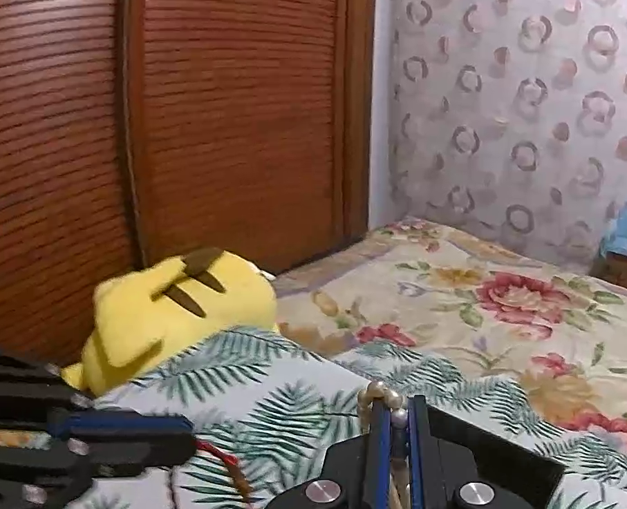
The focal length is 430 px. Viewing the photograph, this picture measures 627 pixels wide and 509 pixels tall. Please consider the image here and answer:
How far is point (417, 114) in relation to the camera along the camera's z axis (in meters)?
2.138

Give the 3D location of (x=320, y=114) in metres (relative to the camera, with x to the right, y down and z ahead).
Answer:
(0.009, -0.434, 1.275)

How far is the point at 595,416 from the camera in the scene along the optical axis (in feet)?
2.031

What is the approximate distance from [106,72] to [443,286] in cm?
102.7

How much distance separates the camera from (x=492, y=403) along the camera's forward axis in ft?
2.156

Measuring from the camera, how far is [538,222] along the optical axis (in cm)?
186.4

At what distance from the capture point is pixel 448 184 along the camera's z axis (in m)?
2.142

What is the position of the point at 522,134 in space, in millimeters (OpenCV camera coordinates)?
(965, -602, 1801)

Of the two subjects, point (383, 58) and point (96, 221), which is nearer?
point (96, 221)

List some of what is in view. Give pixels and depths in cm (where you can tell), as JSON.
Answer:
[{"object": "wooden wardrobe", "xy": [90, 80], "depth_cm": 76.5}, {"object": "beads", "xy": [384, 394]}]

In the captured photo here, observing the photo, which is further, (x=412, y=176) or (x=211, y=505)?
(x=412, y=176)

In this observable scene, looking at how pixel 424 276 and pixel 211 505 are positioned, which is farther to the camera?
pixel 424 276

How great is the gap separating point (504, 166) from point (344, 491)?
210.4 cm

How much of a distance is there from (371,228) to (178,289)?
1871 millimetres

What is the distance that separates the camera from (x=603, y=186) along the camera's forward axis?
1607mm

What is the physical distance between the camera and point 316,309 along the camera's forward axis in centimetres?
98.0

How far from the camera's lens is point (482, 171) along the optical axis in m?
1.994

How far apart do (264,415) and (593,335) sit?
2.982ft
